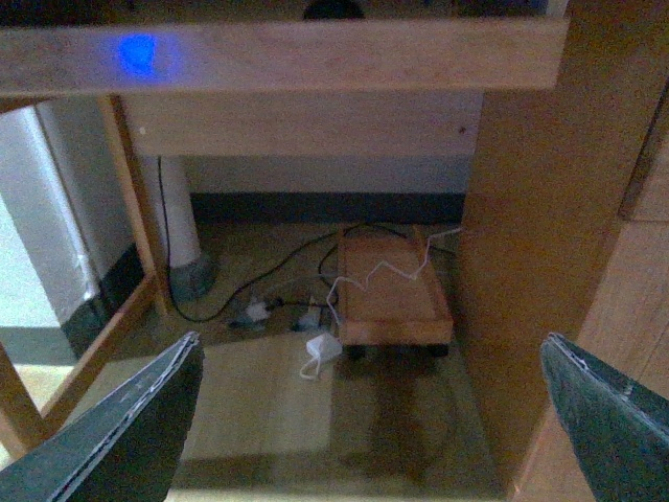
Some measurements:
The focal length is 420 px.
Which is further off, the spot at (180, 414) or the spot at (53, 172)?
The spot at (53, 172).
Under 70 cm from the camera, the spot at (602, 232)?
Yes.
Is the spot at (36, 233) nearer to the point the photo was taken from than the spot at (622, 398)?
No.
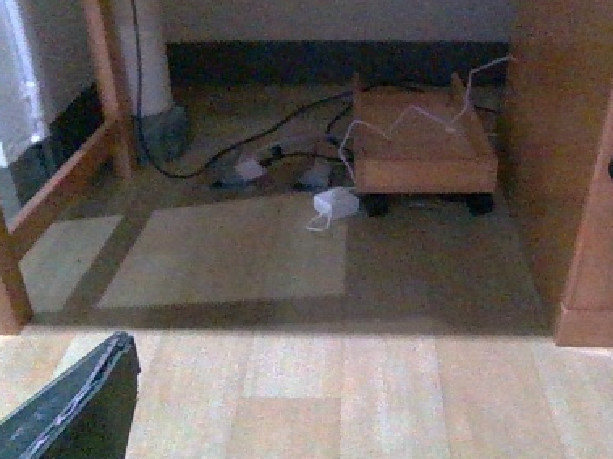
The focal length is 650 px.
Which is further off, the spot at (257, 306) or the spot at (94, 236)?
The spot at (94, 236).
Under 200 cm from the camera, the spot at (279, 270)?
Yes.
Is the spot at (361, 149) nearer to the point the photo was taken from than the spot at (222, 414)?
No.
